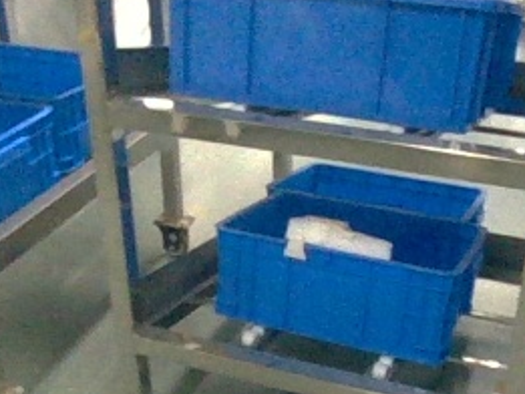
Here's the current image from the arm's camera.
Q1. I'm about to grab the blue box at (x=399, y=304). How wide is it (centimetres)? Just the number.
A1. 42.8

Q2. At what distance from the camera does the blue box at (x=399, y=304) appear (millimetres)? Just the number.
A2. 1318

